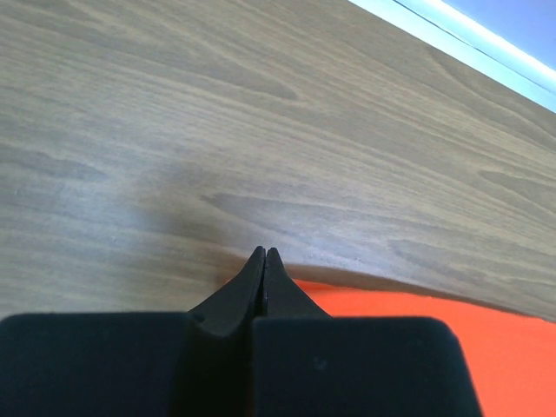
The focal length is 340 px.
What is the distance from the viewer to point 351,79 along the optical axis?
0.699 ft

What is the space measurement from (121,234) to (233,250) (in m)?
0.059

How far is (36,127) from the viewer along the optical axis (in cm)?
16.2

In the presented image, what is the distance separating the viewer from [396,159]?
0.224 metres

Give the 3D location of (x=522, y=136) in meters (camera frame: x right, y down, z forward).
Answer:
(0.186, -0.058, 0.259)

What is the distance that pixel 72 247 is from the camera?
0.550ft

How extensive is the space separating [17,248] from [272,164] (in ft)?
0.441

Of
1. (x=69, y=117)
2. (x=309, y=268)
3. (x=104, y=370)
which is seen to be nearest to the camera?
(x=104, y=370)

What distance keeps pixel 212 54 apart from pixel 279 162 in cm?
7.0

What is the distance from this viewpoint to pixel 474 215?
0.245 metres

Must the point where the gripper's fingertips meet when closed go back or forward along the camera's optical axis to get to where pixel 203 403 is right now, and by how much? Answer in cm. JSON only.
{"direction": "back", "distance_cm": 10.3}

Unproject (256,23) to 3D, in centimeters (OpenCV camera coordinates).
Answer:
(-1.4, -10.9, 19.4)

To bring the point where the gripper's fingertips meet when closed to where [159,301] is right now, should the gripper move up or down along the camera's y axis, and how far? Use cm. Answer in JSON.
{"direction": "down", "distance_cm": 2.9}

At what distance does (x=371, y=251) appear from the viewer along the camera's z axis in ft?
0.720

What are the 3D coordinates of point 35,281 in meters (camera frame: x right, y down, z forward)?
(-0.119, 0.034, 0.163)

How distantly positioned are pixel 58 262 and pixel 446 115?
254 millimetres

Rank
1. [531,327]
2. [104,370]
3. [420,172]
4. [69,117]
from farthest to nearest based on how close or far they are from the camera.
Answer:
[531,327] → [420,172] → [69,117] → [104,370]

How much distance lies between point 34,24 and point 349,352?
208 millimetres

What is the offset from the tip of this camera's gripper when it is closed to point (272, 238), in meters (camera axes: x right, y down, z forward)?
(0.002, -0.004, 0.050)

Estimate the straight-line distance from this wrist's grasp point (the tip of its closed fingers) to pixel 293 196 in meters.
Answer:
0.062

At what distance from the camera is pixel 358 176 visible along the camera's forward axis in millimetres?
216

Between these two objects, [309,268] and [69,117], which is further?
[309,268]

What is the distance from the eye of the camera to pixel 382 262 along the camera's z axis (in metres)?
0.222

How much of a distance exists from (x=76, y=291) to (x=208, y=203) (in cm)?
7.9

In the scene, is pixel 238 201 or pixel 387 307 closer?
pixel 238 201

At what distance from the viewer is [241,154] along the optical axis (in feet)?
0.632

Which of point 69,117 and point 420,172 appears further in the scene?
point 420,172
